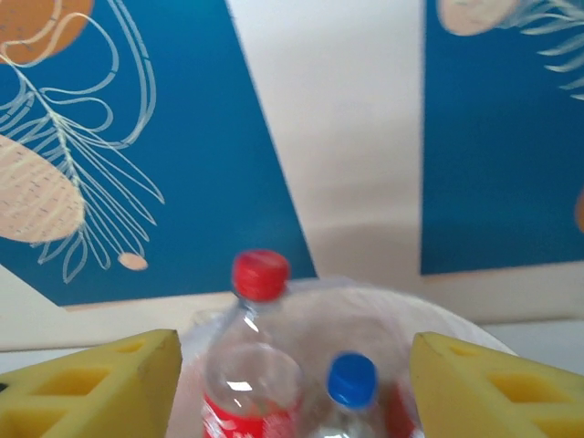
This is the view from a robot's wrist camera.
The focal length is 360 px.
In relation to the red-capped bottle at (x=252, y=380), is the blue-capped bottle at (x=353, y=417) right or left in the image?

right

In the camera view, which horizontal direction from the red label at (x=222, y=424) is the gripper in?

right

If the gripper moves 30 millimeters straight forward, do its fingertips overshoot the position level with the red-capped bottle at (x=252, y=380)?

nope

